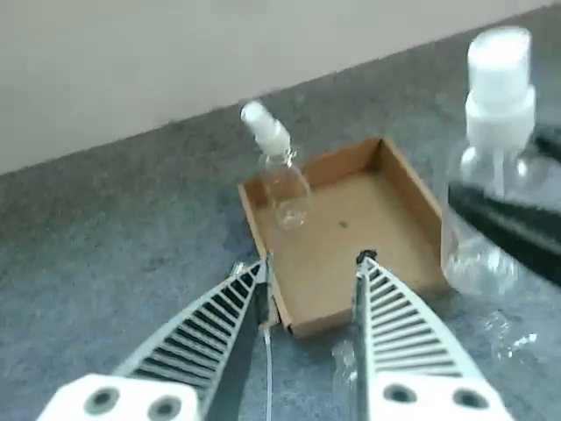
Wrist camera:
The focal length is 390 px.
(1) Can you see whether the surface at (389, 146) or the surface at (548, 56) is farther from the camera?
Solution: surface at (548, 56)
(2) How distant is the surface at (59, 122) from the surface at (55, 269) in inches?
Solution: 7.0
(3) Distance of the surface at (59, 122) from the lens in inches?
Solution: 18.4
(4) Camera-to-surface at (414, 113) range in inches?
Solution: 17.7
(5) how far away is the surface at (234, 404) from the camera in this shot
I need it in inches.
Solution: 3.7
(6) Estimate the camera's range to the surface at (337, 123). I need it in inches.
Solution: 18.1
